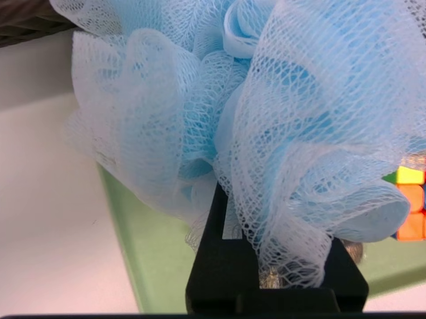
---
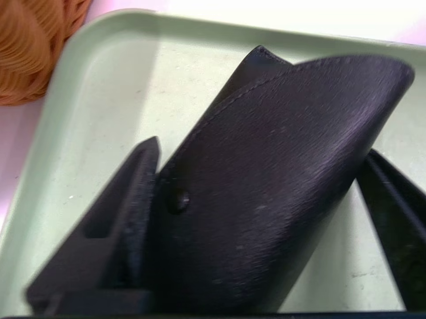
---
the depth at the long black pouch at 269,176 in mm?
The long black pouch at 269,176 sits about 94 millimeters away.
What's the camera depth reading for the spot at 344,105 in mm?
It's 94 millimeters away.
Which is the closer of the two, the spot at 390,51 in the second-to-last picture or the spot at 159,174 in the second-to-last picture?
Looks like the spot at 390,51 in the second-to-last picture.
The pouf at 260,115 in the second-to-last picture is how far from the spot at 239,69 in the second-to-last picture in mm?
Just about 45 millimeters.
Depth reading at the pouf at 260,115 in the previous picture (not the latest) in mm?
Looks like 108 millimeters.
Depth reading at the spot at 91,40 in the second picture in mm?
151 millimeters.
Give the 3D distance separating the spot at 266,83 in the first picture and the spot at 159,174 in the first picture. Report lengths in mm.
Looks like 72 millimeters.
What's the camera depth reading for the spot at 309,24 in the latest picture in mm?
Roughly 150 millimeters from the viewpoint.
